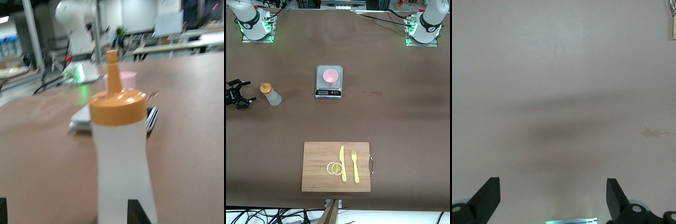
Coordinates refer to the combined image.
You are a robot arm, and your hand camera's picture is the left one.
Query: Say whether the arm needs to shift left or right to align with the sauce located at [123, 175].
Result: right
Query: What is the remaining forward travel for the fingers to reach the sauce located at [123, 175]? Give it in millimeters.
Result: 29 mm
